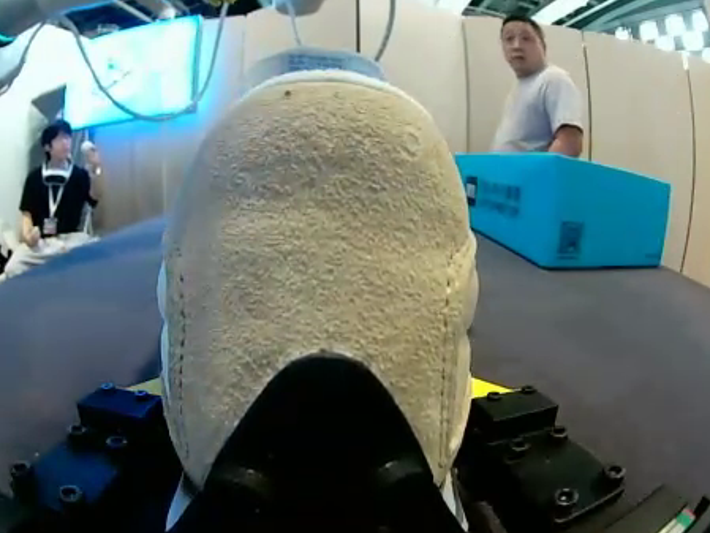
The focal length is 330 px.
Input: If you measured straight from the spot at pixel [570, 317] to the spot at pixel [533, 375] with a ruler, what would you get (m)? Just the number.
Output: 0.11
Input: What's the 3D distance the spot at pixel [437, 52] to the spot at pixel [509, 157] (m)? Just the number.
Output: 1.54
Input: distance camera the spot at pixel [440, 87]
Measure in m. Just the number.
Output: 1.63
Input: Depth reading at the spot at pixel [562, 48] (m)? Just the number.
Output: 1.41
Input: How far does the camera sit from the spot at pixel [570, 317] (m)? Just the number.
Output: 0.24
